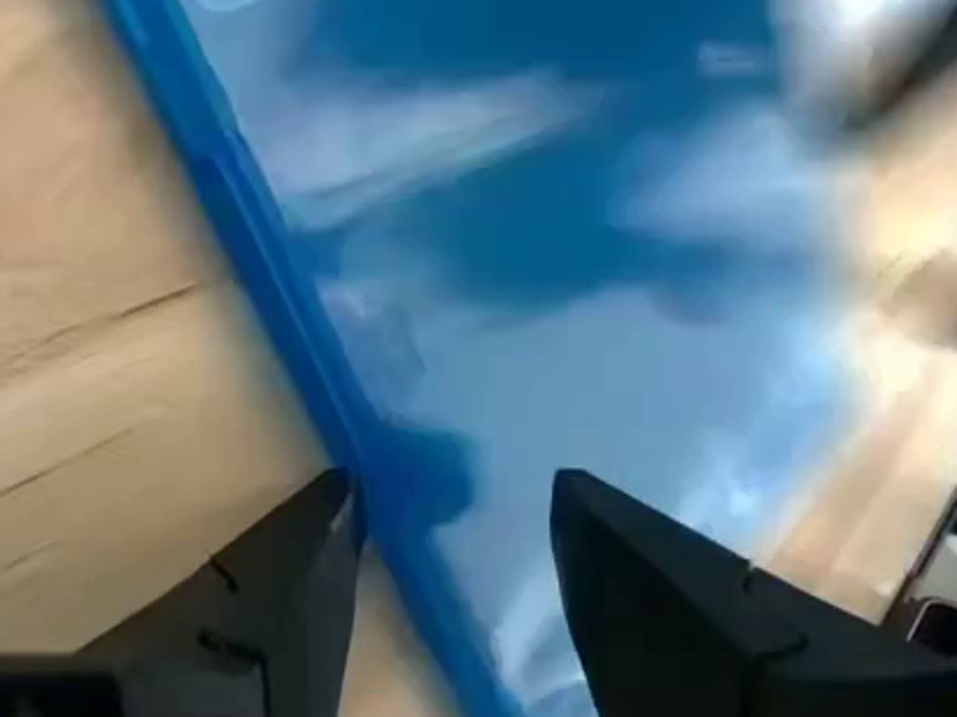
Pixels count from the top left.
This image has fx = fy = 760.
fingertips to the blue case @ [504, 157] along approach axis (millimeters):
30
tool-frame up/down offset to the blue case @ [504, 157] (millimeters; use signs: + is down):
-46
